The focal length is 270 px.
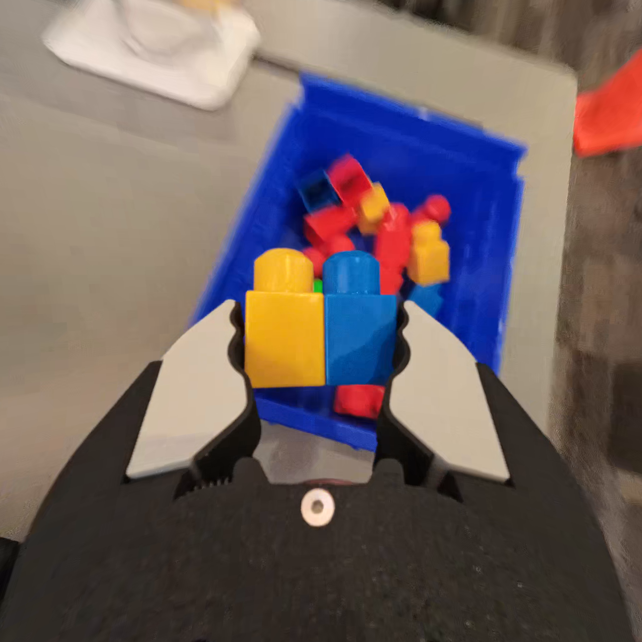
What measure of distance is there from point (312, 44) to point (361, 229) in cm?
30.1

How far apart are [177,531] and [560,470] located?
3.08 inches

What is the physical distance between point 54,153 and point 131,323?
0.742 ft

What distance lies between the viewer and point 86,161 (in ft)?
1.02

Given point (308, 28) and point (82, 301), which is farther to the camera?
point (308, 28)

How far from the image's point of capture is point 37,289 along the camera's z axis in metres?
0.27

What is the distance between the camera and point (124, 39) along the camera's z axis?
0.34 meters

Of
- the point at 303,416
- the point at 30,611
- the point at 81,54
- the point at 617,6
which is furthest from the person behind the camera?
the point at 617,6

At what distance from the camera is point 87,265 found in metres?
0.28

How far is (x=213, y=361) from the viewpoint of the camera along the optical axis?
3.44 inches

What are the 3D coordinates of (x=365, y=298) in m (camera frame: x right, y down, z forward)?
(0.019, -0.009, 0.111)

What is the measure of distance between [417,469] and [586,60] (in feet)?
7.95

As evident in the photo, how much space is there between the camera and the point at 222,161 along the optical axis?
12.89 inches

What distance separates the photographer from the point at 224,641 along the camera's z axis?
36 mm

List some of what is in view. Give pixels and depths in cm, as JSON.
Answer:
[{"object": "blue one-stud block", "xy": [359, 333], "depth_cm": 11.1}, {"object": "blue bin", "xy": [469, 194], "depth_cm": 29.6}, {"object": "yellow one-stud block", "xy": [284, 333], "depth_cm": 10.6}]

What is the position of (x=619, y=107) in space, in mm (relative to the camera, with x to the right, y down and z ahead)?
(1293, -923, 1166)

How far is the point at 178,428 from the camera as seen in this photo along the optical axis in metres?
0.07

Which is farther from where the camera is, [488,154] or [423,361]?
[488,154]
